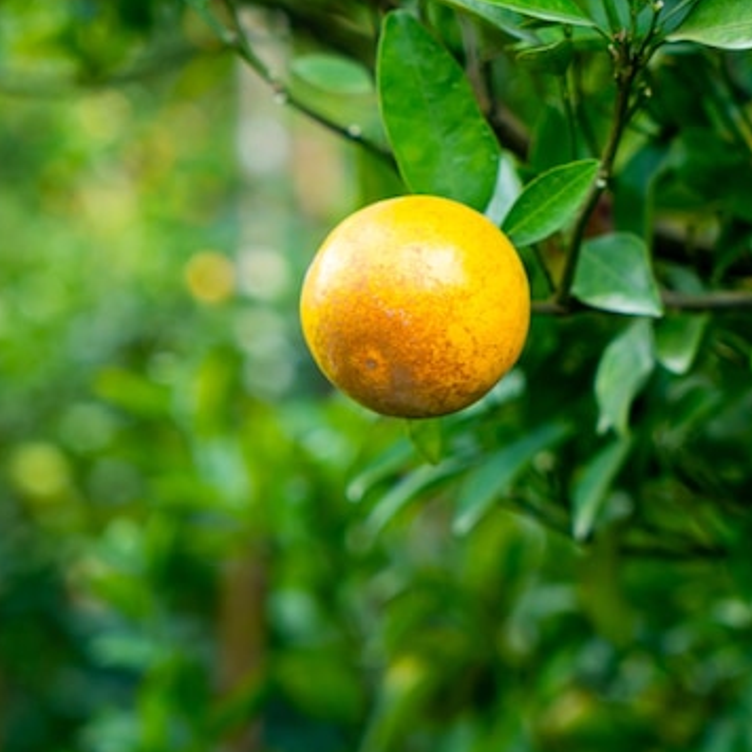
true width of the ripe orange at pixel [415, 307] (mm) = 65
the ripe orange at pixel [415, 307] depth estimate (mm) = 610
